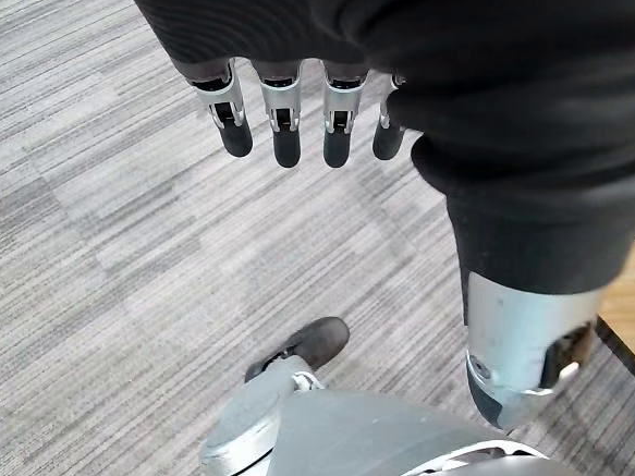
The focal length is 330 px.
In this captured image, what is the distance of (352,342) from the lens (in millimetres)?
575

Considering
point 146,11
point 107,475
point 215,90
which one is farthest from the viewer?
point 107,475

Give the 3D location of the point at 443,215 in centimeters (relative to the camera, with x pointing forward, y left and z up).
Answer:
(67.1, -25.8, 4.7)

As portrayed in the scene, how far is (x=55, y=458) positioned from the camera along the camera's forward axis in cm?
47.7

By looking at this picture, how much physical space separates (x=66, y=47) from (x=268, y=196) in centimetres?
53.1

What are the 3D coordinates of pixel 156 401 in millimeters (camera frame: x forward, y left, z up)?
(514, 251, -255)

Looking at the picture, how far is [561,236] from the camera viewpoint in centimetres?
7.2

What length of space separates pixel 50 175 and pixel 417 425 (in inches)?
28.29

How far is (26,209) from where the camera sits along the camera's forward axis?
22.79 inches

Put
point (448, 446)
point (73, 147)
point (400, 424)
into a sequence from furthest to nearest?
1. point (73, 147)
2. point (400, 424)
3. point (448, 446)

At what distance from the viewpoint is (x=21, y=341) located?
516mm

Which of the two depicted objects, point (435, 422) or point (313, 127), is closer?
point (435, 422)

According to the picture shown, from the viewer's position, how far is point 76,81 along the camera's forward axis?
26.36 inches

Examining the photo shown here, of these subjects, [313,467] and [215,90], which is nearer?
[215,90]

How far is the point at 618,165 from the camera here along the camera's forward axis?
0.060 m

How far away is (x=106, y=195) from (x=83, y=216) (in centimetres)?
5.1

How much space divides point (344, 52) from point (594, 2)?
0.166 ft

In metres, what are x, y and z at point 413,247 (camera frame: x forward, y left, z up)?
(0.642, -0.188, -0.019)

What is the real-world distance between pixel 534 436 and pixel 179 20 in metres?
0.744

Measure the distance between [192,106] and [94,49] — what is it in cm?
24.5

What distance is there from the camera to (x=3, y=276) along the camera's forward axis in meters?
0.542

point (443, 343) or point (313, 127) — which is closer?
point (443, 343)

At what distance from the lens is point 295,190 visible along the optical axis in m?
0.649
